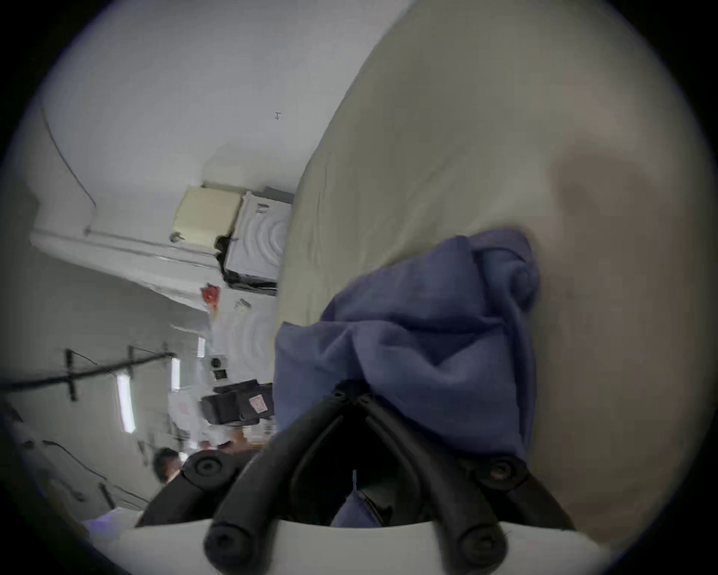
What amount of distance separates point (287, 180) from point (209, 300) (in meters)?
0.909

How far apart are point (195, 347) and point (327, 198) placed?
289.3 centimetres

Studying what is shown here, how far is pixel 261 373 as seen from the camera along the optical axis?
3.485 ft

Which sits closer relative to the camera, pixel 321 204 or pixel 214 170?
pixel 321 204

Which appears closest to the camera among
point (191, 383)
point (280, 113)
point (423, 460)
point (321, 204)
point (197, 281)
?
point (423, 460)

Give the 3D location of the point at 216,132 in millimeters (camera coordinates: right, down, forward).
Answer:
(-791, -861, 789)

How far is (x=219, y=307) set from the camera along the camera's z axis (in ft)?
3.405

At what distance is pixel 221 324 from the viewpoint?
102.5cm

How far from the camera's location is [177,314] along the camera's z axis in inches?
83.54

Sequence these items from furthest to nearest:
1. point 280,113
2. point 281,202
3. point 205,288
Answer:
point 281,202
point 205,288
point 280,113

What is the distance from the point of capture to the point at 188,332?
2155 millimetres

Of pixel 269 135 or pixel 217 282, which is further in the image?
pixel 217 282

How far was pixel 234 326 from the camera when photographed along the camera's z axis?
105.5cm

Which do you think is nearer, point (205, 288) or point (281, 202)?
point (205, 288)

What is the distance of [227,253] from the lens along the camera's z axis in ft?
3.687

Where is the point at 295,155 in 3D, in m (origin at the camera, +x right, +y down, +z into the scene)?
(-0.367, -0.764, 1.041)

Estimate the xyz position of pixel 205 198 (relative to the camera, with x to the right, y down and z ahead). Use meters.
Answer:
(-1.105, -0.645, 1.181)

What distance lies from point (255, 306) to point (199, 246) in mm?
694

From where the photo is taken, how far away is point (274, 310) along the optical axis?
1.170m

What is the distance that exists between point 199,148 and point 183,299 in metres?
1.787

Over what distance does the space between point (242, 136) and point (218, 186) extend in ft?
1.882

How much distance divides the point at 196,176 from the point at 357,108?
1520 millimetres

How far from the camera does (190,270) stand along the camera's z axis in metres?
1.723
